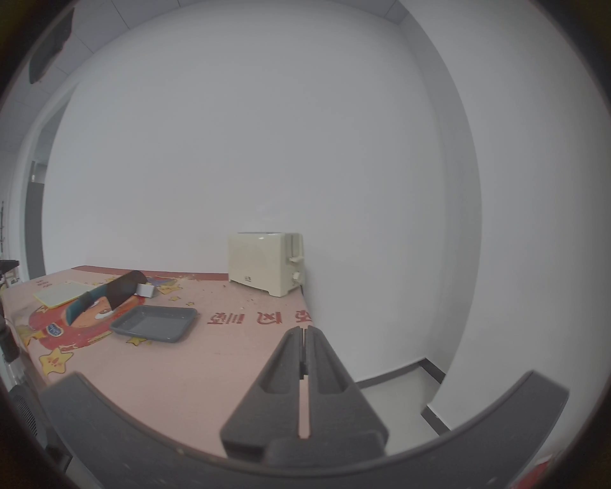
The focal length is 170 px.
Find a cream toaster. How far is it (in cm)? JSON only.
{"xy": [263, 263], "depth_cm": 41.9}
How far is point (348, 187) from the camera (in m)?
0.657
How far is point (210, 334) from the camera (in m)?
0.234
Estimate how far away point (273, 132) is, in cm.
58.6
